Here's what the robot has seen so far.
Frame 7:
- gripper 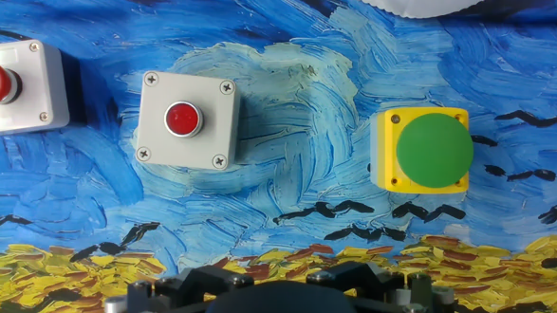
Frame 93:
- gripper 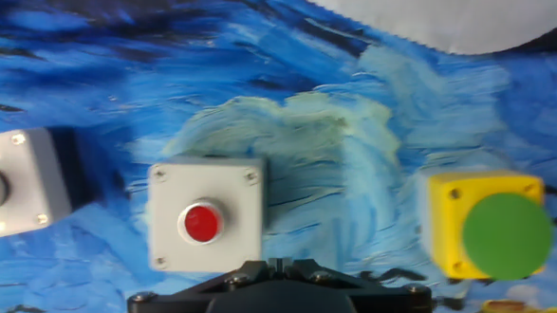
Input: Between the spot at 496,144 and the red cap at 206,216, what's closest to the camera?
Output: The red cap at 206,216 is the nearer one.
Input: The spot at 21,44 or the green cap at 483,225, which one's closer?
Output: The green cap at 483,225 is nearer.
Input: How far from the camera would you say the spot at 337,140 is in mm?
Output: Depth: 361 mm.
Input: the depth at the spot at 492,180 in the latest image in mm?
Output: Looks like 297 mm.
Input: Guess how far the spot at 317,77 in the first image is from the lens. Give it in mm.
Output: Depth: 421 mm.
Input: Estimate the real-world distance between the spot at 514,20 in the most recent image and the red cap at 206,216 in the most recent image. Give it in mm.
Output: Looks like 285 mm.
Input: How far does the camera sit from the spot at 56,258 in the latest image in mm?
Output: 380 mm or so.
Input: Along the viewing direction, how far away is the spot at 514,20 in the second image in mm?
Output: Its depth is about 340 mm.
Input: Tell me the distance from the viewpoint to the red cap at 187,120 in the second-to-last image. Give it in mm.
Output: Estimated at 330 mm.
